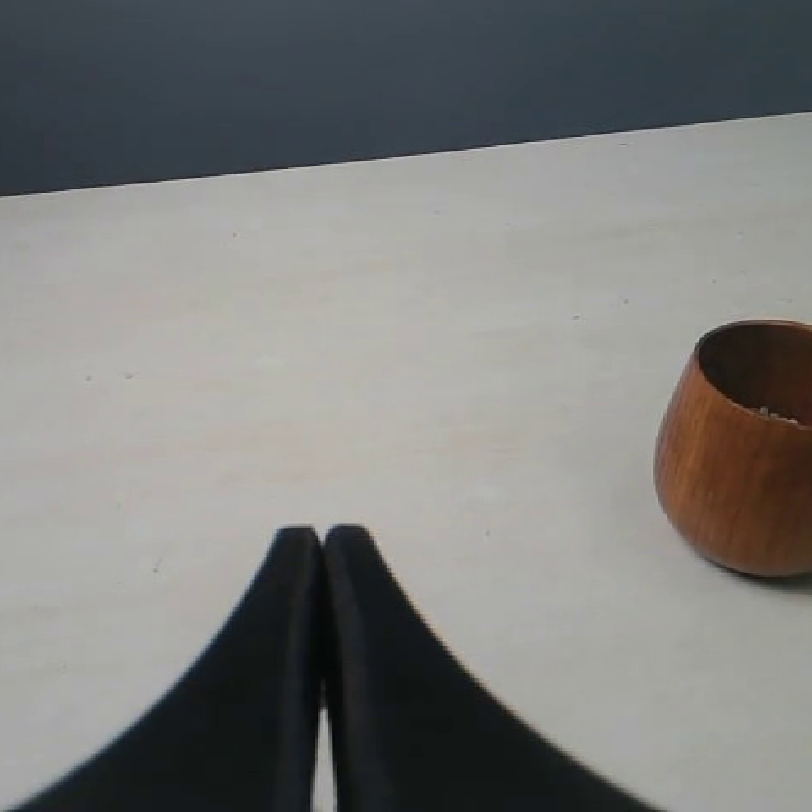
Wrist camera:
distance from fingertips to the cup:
212 mm.
